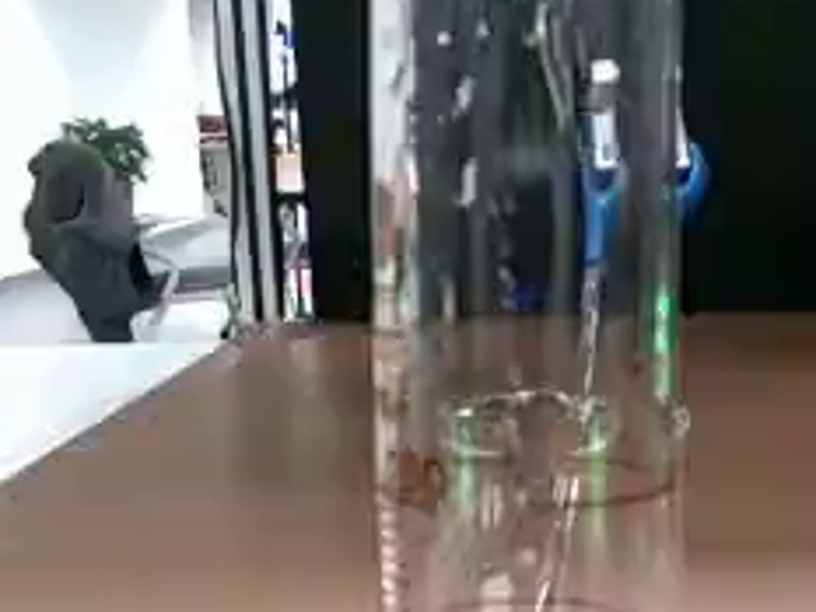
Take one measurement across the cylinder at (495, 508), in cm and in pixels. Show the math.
Actual size ≈ 3.0 cm
Edge pixels: (378, 509), (676, 507)
Size in pixels = √((676 - 378)² + (509 - 507)²) = 298 px
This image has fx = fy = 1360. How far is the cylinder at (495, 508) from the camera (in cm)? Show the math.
Distance from the camera = focal length · actual size / size in pixels = 1360 · 3.0 / 298 = 13.7 cm
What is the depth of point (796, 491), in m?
0.755
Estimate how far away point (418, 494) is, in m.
0.136
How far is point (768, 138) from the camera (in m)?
1.354
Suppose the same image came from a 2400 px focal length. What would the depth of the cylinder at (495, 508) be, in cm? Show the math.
Distance from the camera = focal length · actual size / size in pixels = 2400 · 3.0 / 298 = 24.2 cm
